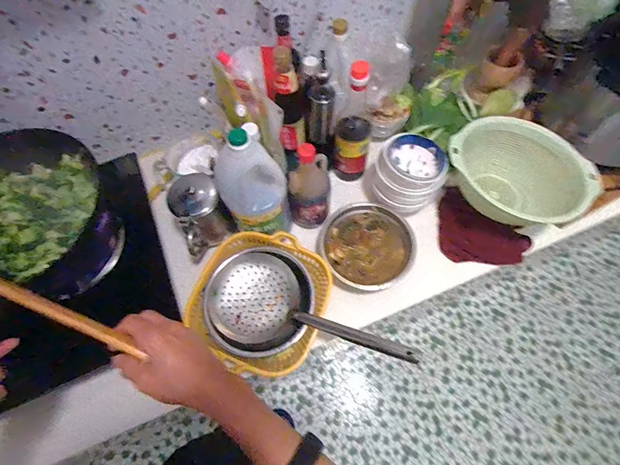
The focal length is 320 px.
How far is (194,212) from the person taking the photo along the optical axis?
60.6cm

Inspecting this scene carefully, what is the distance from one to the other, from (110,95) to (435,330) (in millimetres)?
1456

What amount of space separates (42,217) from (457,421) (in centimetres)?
152.1

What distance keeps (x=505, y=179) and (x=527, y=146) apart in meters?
0.078

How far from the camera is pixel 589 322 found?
148.3 cm

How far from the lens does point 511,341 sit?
144.2 centimetres

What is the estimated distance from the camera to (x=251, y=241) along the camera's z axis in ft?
2.089

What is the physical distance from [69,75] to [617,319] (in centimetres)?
219.0

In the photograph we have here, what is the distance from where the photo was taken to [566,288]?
61.38 inches

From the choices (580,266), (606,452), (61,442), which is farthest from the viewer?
(580,266)

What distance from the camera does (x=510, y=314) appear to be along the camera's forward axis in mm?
1498

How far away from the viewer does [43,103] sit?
672 millimetres

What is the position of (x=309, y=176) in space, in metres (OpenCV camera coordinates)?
(-0.001, -0.105, 0.608)

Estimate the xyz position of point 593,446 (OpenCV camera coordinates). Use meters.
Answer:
(1.108, 0.838, 1.272)

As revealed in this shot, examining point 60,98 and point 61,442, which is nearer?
point 61,442

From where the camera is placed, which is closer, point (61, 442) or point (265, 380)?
point (61, 442)

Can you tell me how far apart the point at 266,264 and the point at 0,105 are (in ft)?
2.134

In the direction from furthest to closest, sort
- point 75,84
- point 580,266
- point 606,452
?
point 580,266 > point 606,452 > point 75,84

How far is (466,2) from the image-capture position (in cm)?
73.3

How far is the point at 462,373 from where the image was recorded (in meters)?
1.386

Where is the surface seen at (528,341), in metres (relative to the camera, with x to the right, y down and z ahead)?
(0.966, 0.481, 1.436)

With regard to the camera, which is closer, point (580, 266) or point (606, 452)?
point (606, 452)

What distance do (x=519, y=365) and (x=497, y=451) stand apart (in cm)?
35.5
